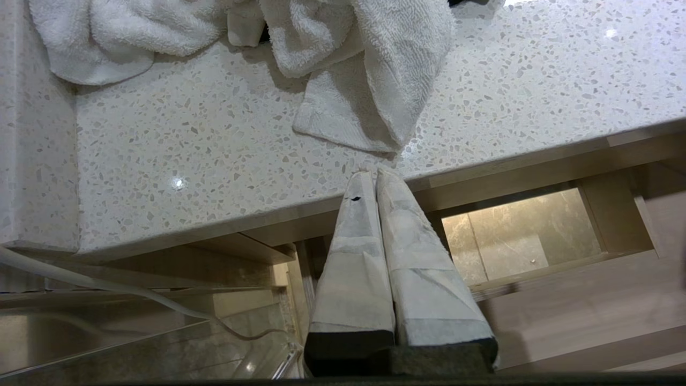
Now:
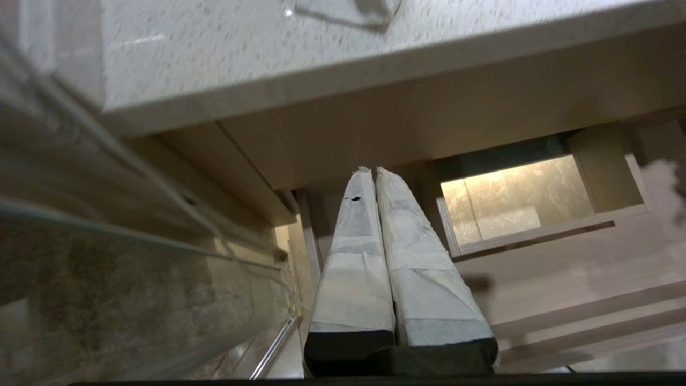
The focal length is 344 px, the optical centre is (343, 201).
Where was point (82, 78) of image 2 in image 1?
[51, 229]
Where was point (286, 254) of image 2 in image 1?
[285, 287]
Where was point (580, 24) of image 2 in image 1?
[608, 137]
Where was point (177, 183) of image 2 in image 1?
[167, 277]
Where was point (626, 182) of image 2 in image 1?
[634, 223]
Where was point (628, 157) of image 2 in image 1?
[637, 200]
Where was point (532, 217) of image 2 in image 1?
[536, 246]
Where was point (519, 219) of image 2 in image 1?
[522, 248]
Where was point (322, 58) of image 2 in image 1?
[323, 190]
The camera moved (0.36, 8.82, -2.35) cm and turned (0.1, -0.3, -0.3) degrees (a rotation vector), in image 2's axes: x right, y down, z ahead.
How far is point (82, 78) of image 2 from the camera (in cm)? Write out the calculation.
Same point in image 1: (51, 229)
Lens distortion: small
With the camera's turn undone = (51, 229) rotated by (-0.1, 0.3, 0.3) degrees = (54, 228)
Parallax in y = 228 - 78 = 150 px
Pixels from centre = 228 - 201 = 27 px
Depth = (focal length · move down - pixels from centre · move ahead) / parallax = (344 · 8.82 - 27 · (-2.35)) / 150 = (3034.08 - (-63.45)) / 150 = 3097.53 / 150 = 20.7 cm
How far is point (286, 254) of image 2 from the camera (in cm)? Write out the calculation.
Same point in image 1: (285, 287)
Lens distortion: small
With the camera's turn undone = (285, 287) rotated by (-0.1, 0.3, 0.3) degrees = (286, 287)
Parallax in y = 287 - 254 = 33 px
Pixels from centre = 287 - 201 = 86 px
Depth = (focal length · move down - pixels from centre · move ahead) / parallax = (344 · 8.82 - 86 · (-2.35)) / 33 = (3034.08 - (-202.1)) / 33 = 3236.18 / 33 = 98.1 cm
